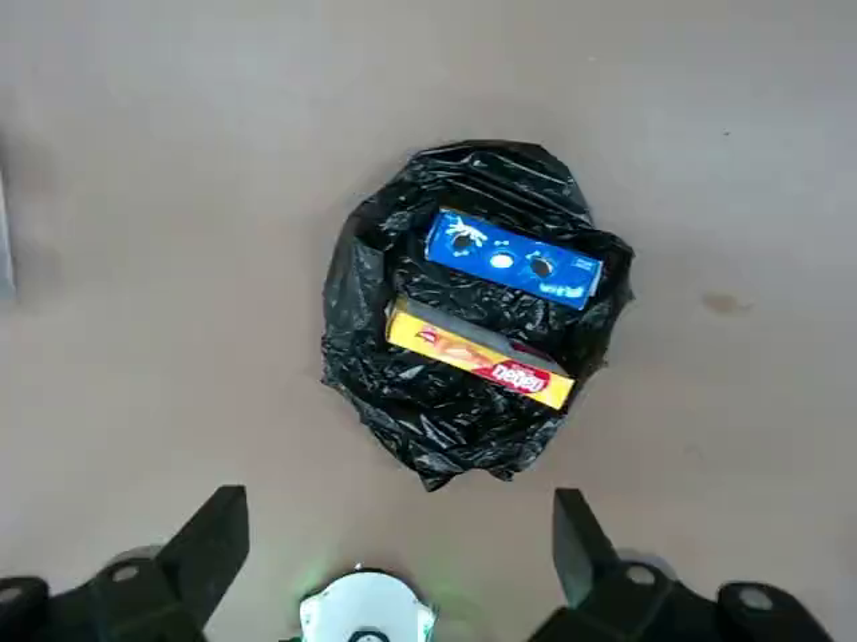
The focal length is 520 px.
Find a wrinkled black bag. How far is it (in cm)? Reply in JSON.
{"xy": [447, 421], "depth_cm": 61.5}
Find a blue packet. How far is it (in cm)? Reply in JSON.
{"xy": [465, 244], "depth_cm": 51.4}
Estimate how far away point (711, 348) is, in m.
0.641
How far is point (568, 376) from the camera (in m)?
0.546
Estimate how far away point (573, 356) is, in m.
0.594
